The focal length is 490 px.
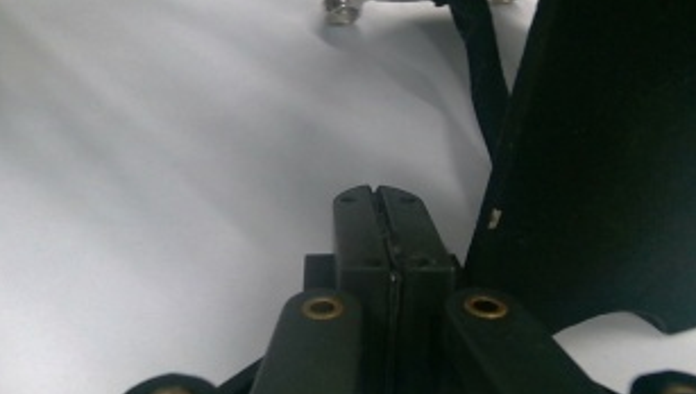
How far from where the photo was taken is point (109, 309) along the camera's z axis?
0.349 ft

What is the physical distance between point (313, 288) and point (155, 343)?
0.05 meters

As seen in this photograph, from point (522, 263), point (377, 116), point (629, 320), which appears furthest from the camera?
point (377, 116)

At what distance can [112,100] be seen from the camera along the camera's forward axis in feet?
0.44

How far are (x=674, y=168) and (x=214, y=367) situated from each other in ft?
0.34

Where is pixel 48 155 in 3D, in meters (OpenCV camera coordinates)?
(-0.077, -0.011, 0.124)

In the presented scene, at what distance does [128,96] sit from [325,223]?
0.221 feet

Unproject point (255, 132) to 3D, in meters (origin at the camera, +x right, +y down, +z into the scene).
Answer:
(-0.025, -0.017, 0.132)

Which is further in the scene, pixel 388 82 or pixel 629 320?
pixel 388 82

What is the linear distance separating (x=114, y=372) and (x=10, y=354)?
0.02m

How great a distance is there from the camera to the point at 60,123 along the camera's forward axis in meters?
0.13

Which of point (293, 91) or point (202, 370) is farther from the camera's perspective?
point (293, 91)

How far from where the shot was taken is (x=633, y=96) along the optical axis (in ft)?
0.31

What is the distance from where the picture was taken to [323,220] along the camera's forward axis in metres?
0.12

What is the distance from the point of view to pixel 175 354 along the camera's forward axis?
0.337 ft

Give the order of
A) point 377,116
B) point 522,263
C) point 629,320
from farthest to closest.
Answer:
1. point 377,116
2. point 629,320
3. point 522,263

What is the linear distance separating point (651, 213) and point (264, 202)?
0.09 metres

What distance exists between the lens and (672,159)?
10.2 cm

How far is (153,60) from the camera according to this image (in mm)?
143

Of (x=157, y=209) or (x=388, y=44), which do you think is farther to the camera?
(x=388, y=44)

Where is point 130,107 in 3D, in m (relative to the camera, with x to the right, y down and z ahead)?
(-0.060, -0.025, 0.134)

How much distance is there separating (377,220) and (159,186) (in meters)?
0.06

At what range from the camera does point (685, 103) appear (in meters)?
0.10
